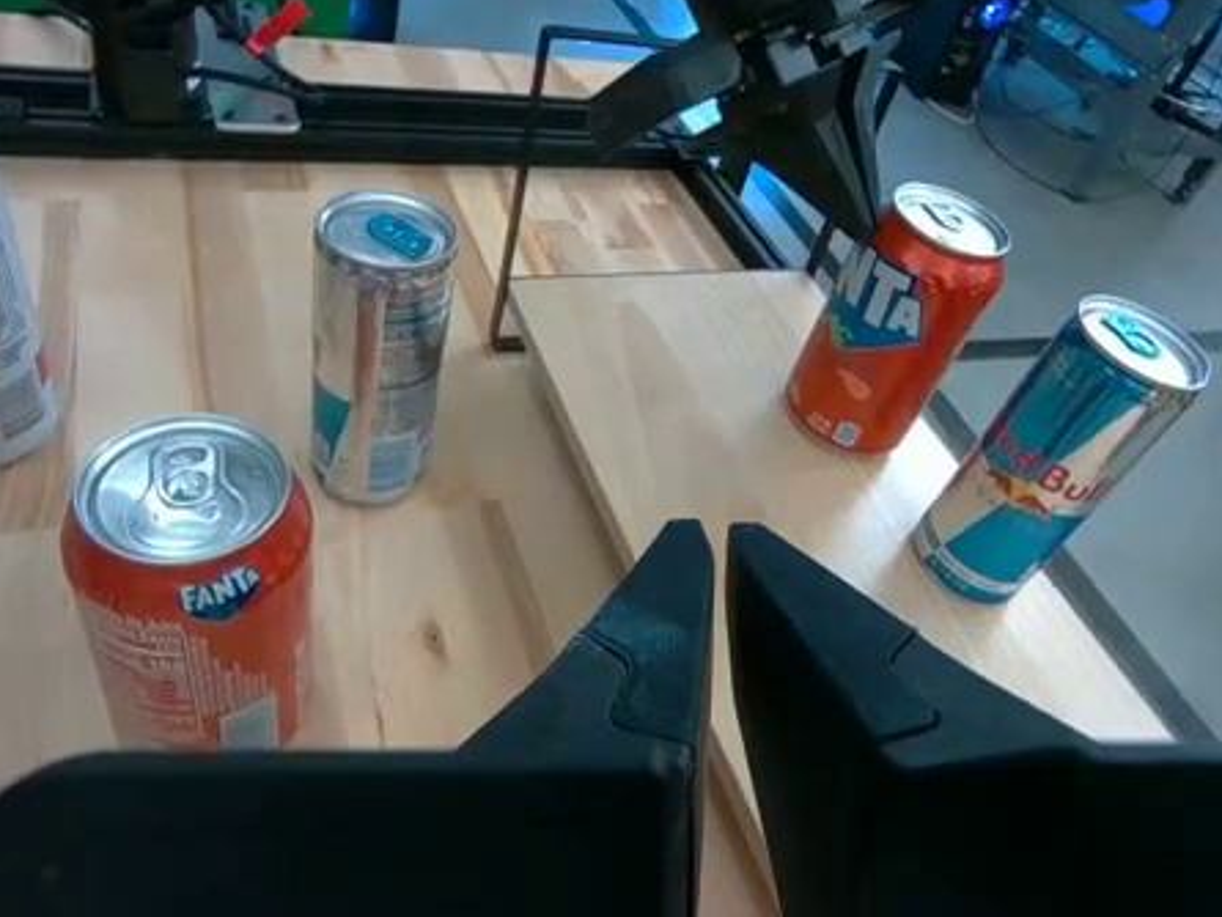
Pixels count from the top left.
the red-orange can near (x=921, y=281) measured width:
61 millimetres.
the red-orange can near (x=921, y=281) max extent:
128 millimetres.
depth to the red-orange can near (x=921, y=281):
378 millimetres.
